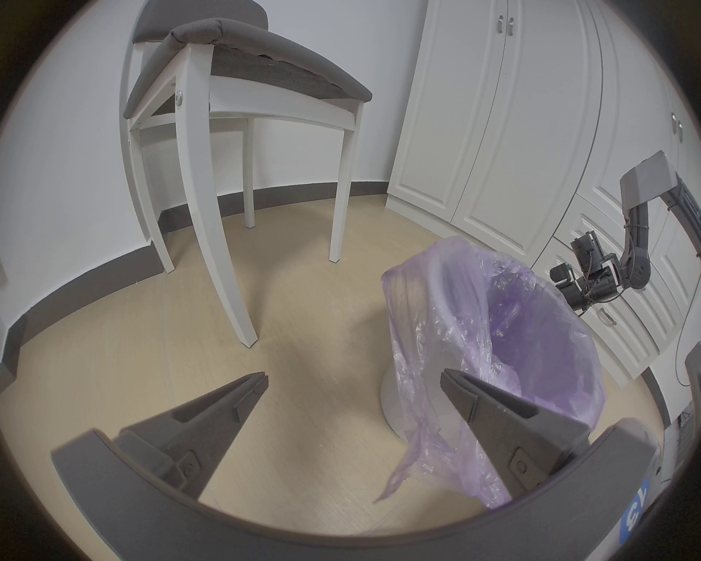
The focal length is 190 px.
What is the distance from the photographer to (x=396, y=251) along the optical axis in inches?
26.56

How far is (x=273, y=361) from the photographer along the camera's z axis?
1.015 ft

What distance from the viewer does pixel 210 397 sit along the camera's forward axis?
56 millimetres

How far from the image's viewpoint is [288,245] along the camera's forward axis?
59.1 centimetres

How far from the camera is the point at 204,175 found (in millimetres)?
137

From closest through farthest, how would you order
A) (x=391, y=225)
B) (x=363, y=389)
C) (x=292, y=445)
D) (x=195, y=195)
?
(x=195, y=195) < (x=292, y=445) < (x=363, y=389) < (x=391, y=225)

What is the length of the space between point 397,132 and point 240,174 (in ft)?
3.188

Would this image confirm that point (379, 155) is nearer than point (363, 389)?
No

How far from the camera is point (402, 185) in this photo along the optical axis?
89.7cm

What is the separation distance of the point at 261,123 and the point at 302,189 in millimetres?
362

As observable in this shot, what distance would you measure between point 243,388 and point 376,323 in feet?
1.178

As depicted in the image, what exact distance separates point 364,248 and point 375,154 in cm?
75.3

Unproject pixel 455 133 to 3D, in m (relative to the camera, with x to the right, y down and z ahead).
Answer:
(0.437, -0.619, 0.601)

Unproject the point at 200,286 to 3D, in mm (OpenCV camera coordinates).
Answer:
(-377, 13, 399)

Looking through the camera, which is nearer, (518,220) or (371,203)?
(518,220)

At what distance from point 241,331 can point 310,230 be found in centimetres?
49.3

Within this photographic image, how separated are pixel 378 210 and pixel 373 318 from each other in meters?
0.734

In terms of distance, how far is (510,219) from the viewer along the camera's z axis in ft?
1.901

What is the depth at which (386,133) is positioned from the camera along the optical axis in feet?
3.104

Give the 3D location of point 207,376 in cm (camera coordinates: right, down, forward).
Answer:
(-24.8, 16.3, 25.7)

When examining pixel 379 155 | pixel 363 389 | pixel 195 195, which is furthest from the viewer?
pixel 379 155

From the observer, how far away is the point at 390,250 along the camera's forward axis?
676 mm

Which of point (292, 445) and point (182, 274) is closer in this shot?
point (292, 445)
